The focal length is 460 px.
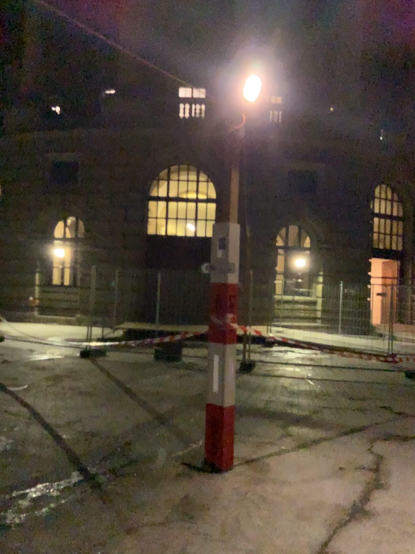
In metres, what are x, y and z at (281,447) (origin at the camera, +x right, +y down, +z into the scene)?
(0.70, 1.68, 4.39)

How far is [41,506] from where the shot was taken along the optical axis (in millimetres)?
2906

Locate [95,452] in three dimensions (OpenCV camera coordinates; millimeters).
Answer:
(-942, 1529, 3914)

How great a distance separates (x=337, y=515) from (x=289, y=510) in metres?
0.31

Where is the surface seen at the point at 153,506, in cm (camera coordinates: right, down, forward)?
(-35, 153, 301)

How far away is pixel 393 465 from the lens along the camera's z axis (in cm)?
405

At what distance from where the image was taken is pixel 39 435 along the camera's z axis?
4223mm

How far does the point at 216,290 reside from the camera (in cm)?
379

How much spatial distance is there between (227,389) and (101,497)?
127 centimetres

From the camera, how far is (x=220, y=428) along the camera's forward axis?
376 centimetres

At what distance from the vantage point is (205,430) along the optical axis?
3816mm

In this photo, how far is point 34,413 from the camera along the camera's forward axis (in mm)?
4855

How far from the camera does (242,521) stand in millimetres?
2867

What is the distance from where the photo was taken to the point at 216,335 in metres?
3.82
